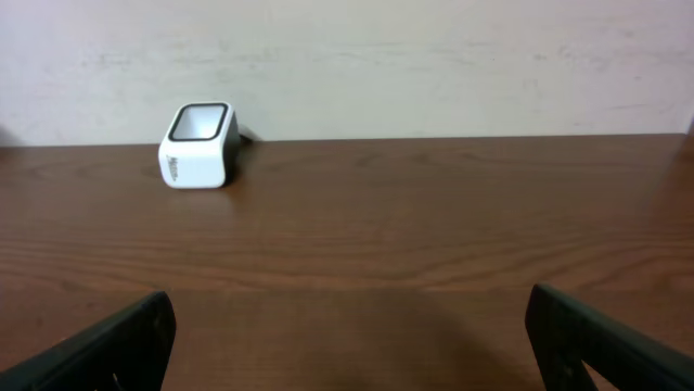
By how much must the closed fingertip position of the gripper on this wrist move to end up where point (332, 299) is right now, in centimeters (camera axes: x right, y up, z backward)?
(-1.0, -5.8, -21.5)

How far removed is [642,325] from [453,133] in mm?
382

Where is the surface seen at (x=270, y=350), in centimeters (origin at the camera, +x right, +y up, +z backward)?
(-5.6, -12.0, -26.9)

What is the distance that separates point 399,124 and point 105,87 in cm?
48.8

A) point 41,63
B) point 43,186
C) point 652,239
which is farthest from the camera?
point 41,63

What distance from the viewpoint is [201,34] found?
52.4 centimetres

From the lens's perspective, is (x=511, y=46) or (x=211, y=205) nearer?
(x=211, y=205)

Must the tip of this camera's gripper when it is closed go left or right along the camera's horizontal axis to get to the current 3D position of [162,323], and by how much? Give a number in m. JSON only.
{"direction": "left", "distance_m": 0.046}

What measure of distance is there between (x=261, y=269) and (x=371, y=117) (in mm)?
335

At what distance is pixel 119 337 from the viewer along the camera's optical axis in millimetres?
73

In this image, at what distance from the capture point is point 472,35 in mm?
509

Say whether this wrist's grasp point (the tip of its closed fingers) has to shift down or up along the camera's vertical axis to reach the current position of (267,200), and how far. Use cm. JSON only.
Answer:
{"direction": "up", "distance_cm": 2.7}

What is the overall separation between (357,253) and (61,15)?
56.6cm

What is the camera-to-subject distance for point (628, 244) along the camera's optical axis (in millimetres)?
351

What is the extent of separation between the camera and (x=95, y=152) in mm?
607

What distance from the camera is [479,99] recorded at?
0.558m

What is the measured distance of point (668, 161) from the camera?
494 millimetres

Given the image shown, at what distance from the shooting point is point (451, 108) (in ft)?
1.863

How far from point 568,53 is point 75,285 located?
0.687 metres

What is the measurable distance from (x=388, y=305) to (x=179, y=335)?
0.174 meters

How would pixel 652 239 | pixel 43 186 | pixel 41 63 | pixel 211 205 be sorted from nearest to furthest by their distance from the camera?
pixel 652 239 → pixel 211 205 → pixel 43 186 → pixel 41 63

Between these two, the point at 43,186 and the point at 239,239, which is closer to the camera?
the point at 239,239

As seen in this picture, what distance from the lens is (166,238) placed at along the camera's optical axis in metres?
0.394

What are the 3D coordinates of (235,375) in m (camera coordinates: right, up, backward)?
(-0.078, -0.131, -0.254)

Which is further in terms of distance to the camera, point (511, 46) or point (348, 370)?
point (511, 46)

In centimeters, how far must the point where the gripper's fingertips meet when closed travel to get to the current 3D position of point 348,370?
18.3

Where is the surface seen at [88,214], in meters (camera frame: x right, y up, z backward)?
(-0.324, -0.026, -0.442)
